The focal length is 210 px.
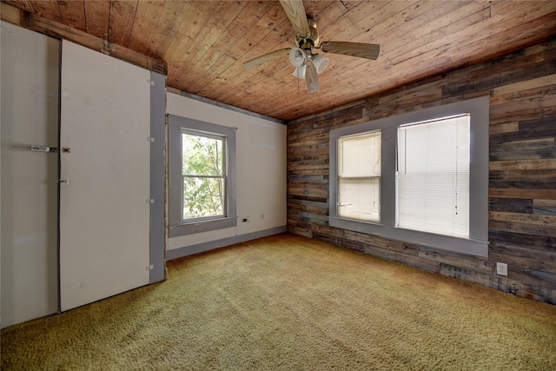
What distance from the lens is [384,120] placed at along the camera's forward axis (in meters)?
3.09

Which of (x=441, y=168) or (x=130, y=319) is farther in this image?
(x=441, y=168)

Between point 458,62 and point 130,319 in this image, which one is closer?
point 130,319

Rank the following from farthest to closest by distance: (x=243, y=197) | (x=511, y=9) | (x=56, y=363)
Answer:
(x=243, y=197) > (x=511, y=9) > (x=56, y=363)

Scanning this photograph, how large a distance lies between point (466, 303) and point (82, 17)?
4312mm

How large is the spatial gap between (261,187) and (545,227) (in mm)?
3654

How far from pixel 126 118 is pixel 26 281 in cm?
161

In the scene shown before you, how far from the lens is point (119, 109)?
2.13 m

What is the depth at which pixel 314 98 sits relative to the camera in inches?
134

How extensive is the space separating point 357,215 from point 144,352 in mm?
3099

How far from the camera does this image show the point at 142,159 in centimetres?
228

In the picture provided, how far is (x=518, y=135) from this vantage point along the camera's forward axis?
6.96 feet

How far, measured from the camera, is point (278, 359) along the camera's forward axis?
4.58ft

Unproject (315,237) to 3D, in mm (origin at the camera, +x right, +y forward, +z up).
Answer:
(730, 4074, -1007)

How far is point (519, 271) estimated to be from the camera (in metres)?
2.13

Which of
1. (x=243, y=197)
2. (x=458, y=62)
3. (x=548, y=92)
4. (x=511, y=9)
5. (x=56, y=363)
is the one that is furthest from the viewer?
(x=243, y=197)

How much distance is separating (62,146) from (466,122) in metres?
4.13

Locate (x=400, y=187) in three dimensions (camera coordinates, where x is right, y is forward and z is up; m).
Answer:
(1.74, 3.00, -0.02)

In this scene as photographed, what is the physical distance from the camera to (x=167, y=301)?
2.03 metres

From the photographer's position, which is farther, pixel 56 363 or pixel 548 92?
pixel 548 92

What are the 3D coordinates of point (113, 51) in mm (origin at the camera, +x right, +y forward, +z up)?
(-1642, 2104, 1335)

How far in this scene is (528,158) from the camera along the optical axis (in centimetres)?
207

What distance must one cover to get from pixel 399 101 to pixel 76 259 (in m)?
4.12
